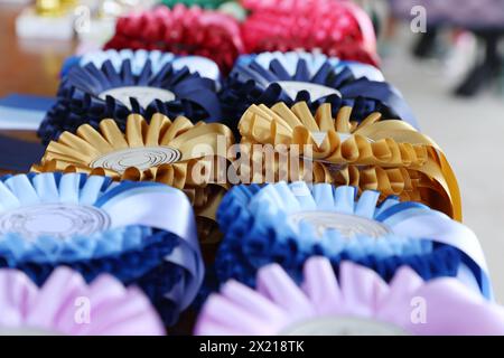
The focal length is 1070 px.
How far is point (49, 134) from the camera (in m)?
0.72
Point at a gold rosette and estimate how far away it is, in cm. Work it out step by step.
Position in the image: (348, 153)
Edge pixels: (239, 126), (456, 180)
Span in pixels = √((456 - 239)² + (180 - 126)²) = 224 px
Real span ≈ 13.3 cm
Depth = focal length × real span / span in pixels = 1070 × 13.3 / 224 = 63.5 cm
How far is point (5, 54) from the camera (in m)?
1.07
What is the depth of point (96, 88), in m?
0.77
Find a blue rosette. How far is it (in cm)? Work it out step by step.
Position in the image: (341, 234)
Edge pixels: (217, 220), (479, 247)
Span in pixels = √((479 - 217)² + (247 - 220)²) = 263 px
Real span ≈ 13.5 cm
Depth = focal length × real span / span in pixels = 1070 × 13.5 / 263 = 54.9 cm
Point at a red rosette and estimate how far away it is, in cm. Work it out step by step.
Position in the image: (182, 34)
Edge pixels: (115, 27), (241, 39)
Span in pixels = √((241 - 115)² + (39 - 27)²) = 127 px
Real span ≈ 10.7 cm
Depth = focal length × real span / span in pixels = 1070 × 10.7 / 127 = 90.1 cm
